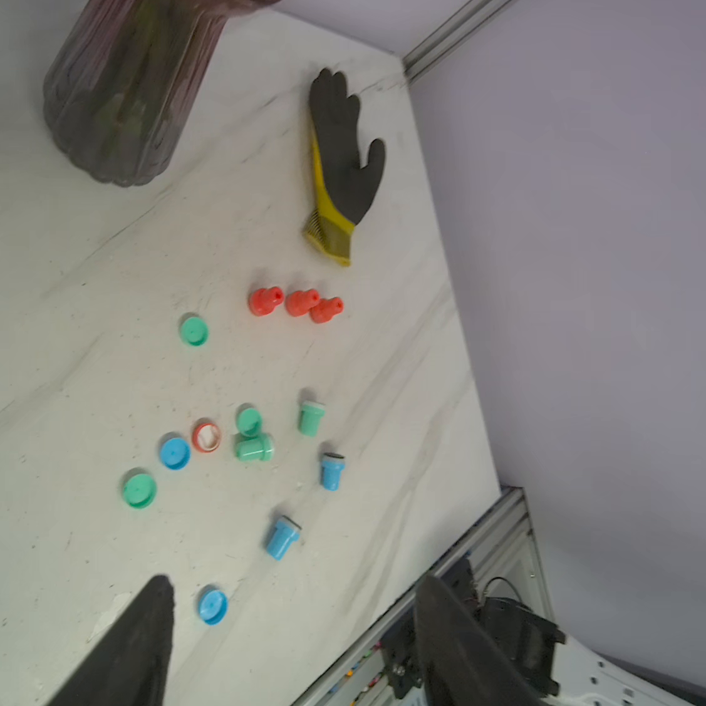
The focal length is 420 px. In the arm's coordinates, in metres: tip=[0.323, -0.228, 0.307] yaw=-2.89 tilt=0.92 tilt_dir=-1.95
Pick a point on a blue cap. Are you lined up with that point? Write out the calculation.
Blue cap: at (174, 453)
Where the gripper would land if it went straight down: (67, 504)
Gap right in the image ≈ 0.080 m
Gap up in the image ≈ 0.036 m
Image right, in the arm's axes = (cos(yaw), sin(yaw)) = (cos(-2.89), sin(-2.89)) = (-0.969, -0.249)
Image up, in the arm's axes = (-sin(yaw), cos(yaw)) = (0.249, -0.969)
Move = gap right · image right + gap up · image up = 0.080 · (-0.969, -0.249) + 0.036 · (0.249, -0.969) = (-0.069, -0.055) m
Target = tip + move = (0.323, -0.228) + (-0.069, -0.055) = (0.254, -0.283) m
Length of the move = √((-0.069)² + (-0.055)²) = 0.088 m
Lined up (within 0.02 m)? 0.088 ≥ 0.02, so no
